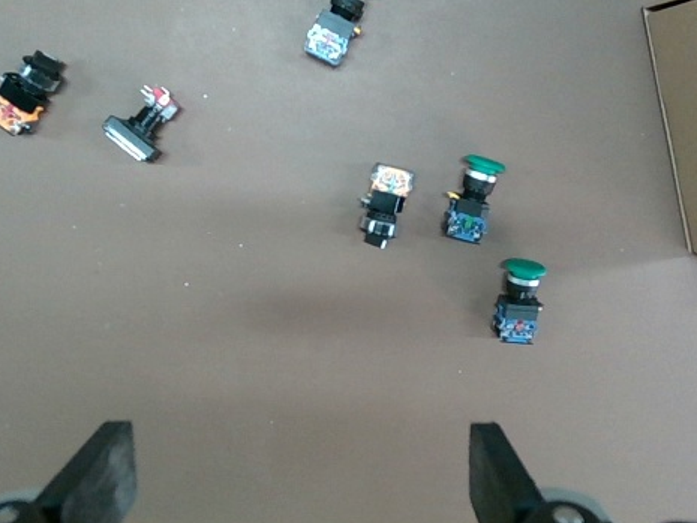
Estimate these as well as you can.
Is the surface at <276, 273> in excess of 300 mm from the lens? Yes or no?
Yes.
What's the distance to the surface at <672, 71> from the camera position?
About 512 mm.
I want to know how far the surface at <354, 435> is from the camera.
About 621 mm.
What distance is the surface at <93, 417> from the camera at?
About 606 mm.
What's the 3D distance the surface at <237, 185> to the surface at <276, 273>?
About 95 mm.
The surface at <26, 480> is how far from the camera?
About 623 mm.
